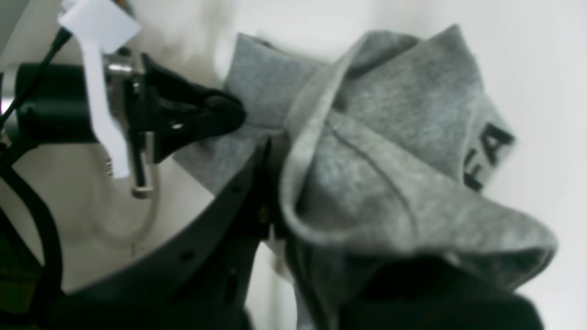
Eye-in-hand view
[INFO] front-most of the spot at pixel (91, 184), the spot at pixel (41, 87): The spot at pixel (41, 87)
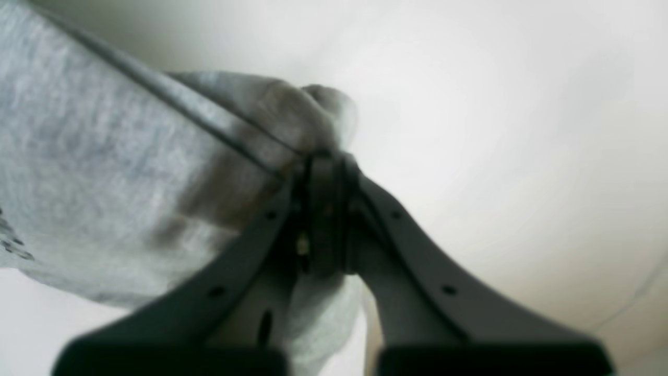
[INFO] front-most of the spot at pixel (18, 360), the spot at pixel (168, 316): The spot at pixel (168, 316)
